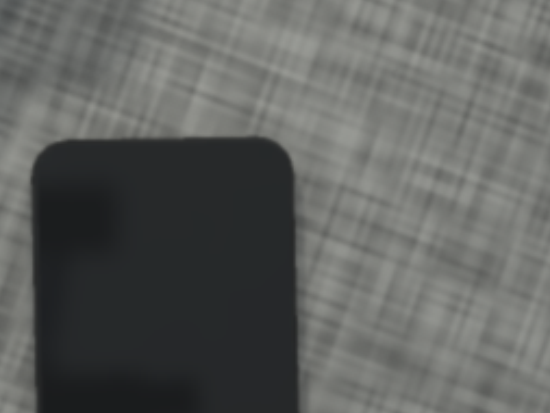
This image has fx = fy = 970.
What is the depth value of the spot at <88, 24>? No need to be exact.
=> About 284mm
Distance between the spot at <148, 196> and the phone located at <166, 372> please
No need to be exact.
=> About 51mm
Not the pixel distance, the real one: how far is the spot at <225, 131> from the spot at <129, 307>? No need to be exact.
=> About 60mm
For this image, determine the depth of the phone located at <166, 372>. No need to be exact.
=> About 280mm
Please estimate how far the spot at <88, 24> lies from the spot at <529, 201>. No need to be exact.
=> About 144mm
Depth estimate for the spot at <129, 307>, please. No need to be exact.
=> About 277mm
